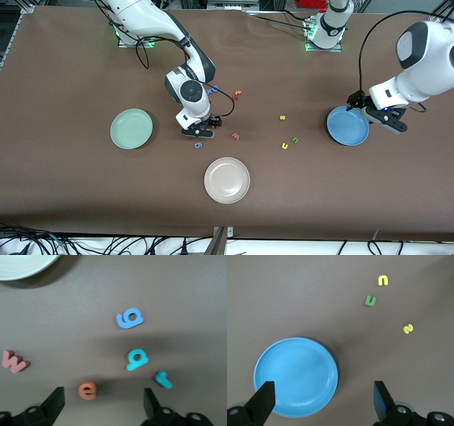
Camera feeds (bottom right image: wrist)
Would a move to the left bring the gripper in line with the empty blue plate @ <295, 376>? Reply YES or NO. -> YES
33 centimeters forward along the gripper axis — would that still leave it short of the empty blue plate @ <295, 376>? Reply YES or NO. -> NO
